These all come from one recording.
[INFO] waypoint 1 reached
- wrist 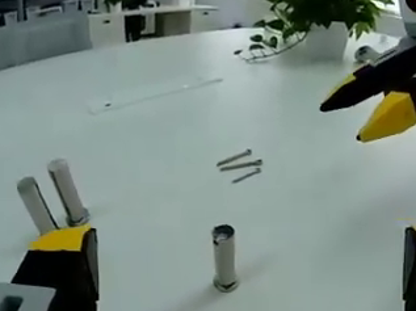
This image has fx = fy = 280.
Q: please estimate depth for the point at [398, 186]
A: about 27.2 centimetres
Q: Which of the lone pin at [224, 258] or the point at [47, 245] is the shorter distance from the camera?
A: the point at [47, 245]
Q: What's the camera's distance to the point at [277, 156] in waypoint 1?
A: about 34.2 centimetres
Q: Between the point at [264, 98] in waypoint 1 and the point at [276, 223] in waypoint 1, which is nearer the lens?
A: the point at [276, 223] in waypoint 1
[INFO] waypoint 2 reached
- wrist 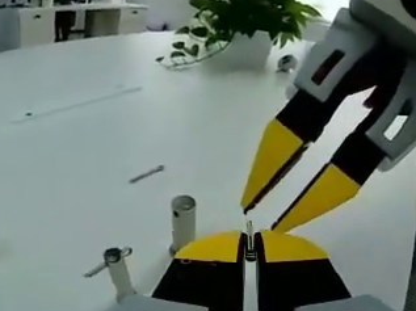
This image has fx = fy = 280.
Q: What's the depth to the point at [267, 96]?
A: about 64.0 centimetres
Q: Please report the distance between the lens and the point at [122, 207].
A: about 28.9 centimetres
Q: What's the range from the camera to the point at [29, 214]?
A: about 25.1 centimetres
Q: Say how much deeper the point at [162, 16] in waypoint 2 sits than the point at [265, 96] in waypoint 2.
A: about 278.2 centimetres
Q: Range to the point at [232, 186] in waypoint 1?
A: about 29.7 centimetres
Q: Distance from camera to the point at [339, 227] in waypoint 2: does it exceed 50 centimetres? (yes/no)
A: no
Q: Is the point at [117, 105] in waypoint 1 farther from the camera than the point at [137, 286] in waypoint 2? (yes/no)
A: yes
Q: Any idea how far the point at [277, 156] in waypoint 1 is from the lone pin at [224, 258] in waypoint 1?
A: about 19.8 centimetres
